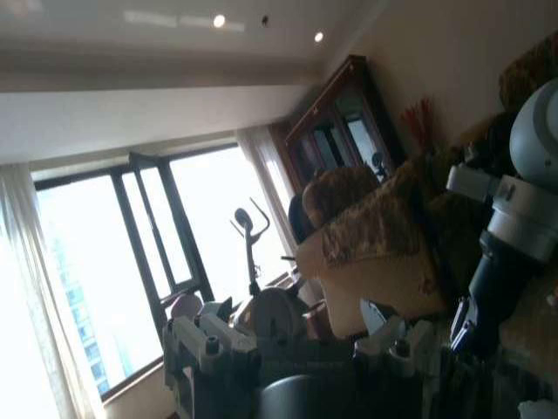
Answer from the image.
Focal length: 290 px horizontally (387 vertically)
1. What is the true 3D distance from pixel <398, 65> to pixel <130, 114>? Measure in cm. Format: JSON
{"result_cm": 317.6}
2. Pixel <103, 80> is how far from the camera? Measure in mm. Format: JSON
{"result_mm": 2426}
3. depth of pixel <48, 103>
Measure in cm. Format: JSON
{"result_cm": 224.8}
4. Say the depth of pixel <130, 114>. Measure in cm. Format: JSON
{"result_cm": 285.5}
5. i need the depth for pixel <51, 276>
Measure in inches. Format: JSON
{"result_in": 103.5}
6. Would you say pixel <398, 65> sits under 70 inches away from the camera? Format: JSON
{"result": false}
